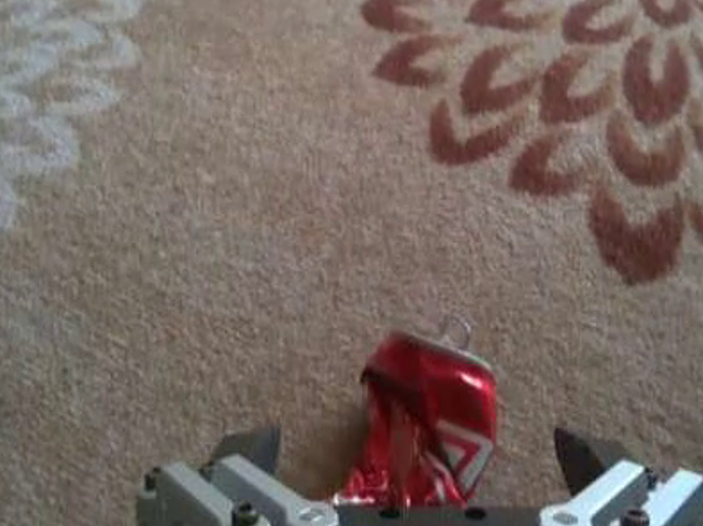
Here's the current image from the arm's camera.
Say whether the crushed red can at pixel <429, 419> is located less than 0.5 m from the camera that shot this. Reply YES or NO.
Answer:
YES
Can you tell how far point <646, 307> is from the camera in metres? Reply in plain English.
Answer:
0.307 m, roughly.
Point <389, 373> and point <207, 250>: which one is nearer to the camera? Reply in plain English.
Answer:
It looks like point <389, 373> is nearer.
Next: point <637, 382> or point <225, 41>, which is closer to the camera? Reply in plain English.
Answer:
That's point <637, 382>.
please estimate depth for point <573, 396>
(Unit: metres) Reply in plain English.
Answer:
0.283 m.
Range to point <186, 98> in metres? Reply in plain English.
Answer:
Somewhere near 0.407 m.
